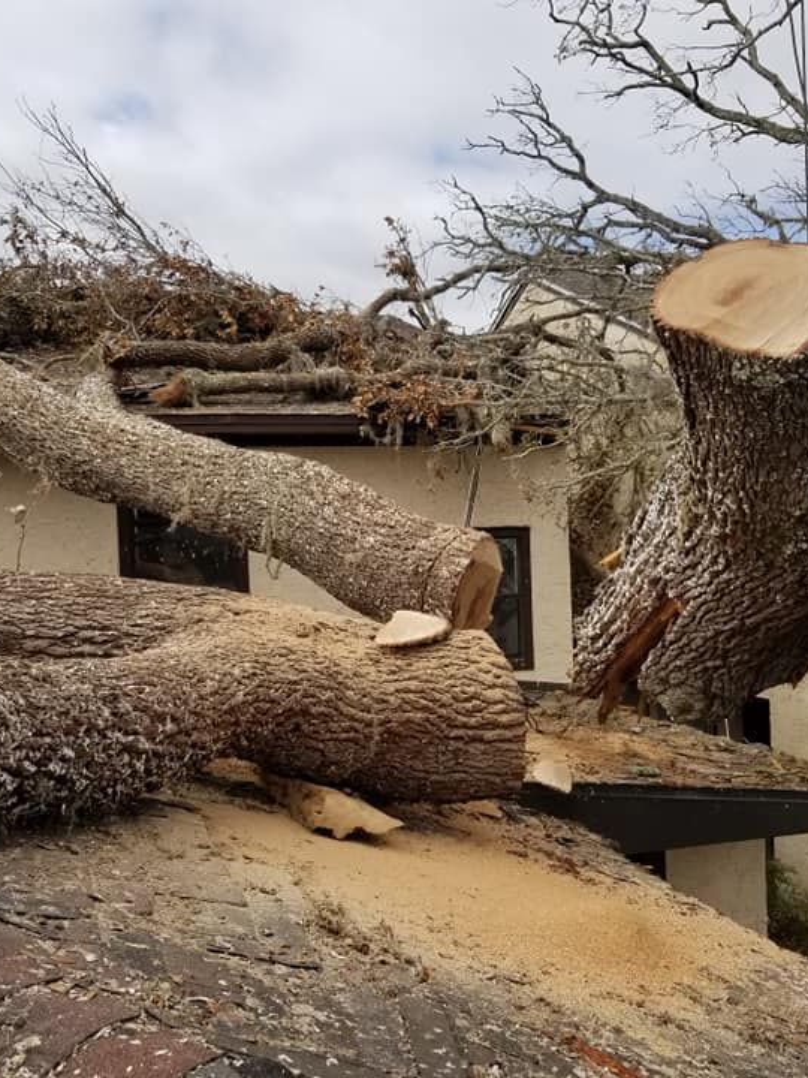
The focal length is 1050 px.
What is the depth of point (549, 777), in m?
5.363
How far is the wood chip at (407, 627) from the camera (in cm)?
461.7
